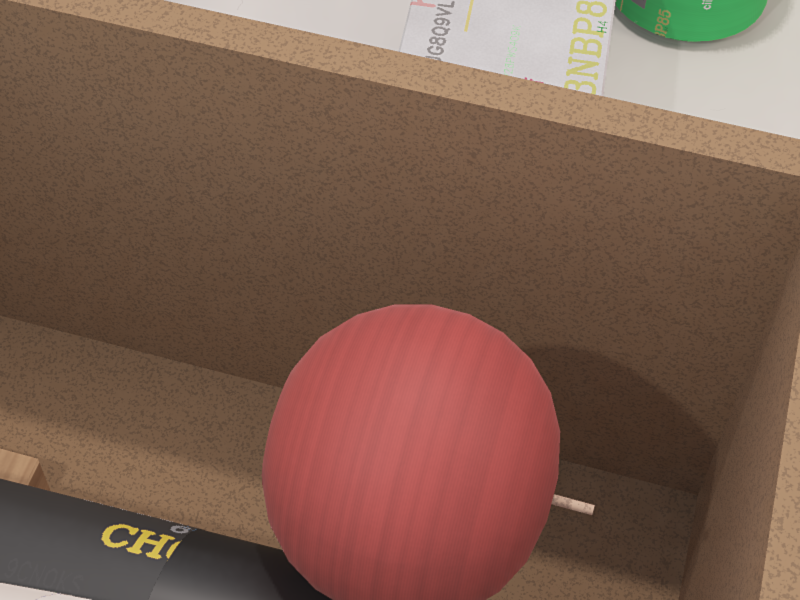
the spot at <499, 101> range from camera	37.6 cm.
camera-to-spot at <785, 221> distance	37.8 cm.
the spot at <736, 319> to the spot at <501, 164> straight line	8.5 cm.
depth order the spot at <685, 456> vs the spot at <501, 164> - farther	The spot at <685, 456>.
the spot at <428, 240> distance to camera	42.7 cm.
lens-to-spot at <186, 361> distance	52.4 cm.
